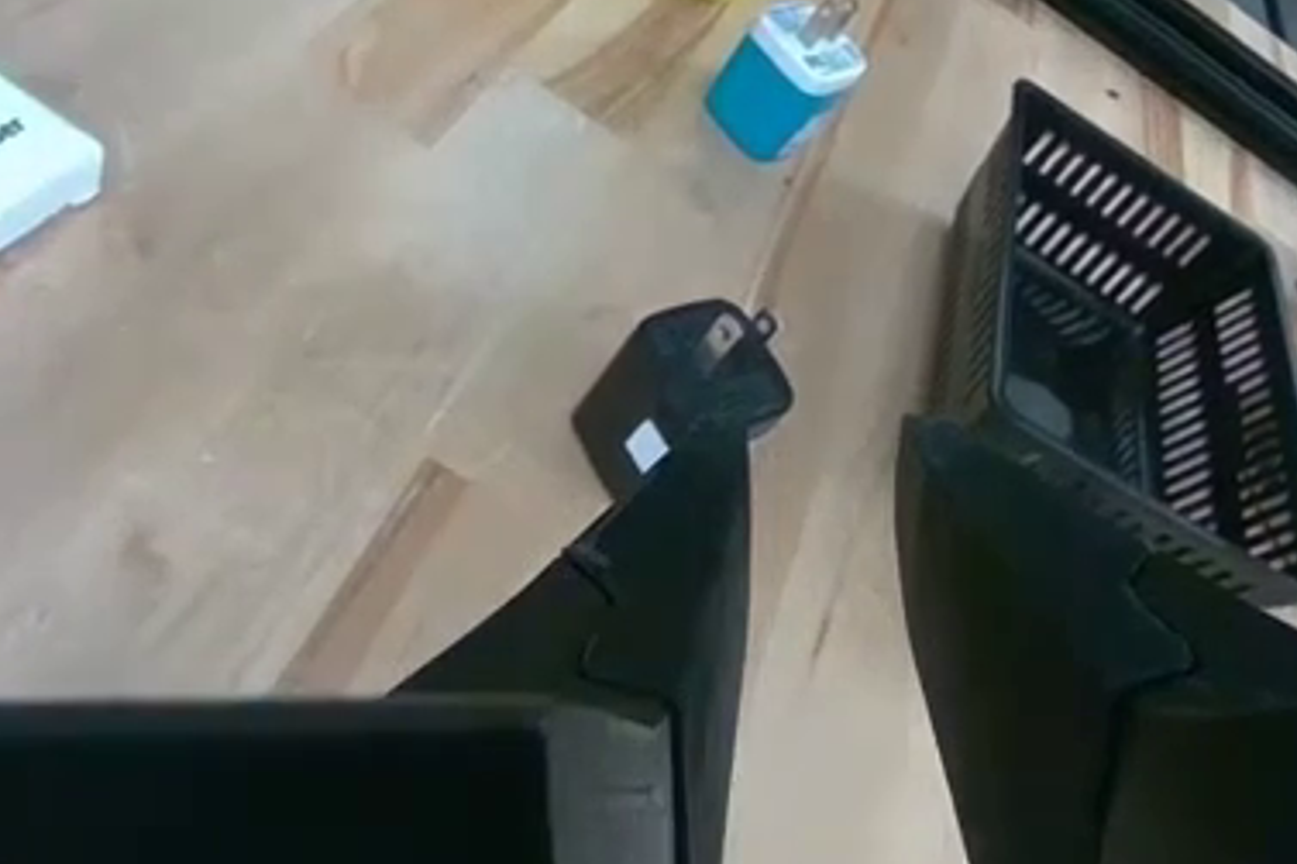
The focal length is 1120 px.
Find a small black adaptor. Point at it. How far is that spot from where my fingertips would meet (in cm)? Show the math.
Where the fingertips would meet: at (845, 472), depth ~ 10.9 cm
Small black adaptor: at (693, 380), depth ~ 24.0 cm
Forward = object depth - fingertip depth = 24.0 - 10.9 = 13.1 cm
Right of the fingertips ~ -2.0 cm
Down from the fingertips ~ 0.3 cm
Straight-line distance = sqrt(forward**2 + right**2 + down**2) = sqrt(13.1**2 + (-2.0)**2 + 0.3**2) = 13.3 cm
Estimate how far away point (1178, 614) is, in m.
0.066
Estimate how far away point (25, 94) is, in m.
0.244
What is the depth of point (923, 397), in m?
0.333
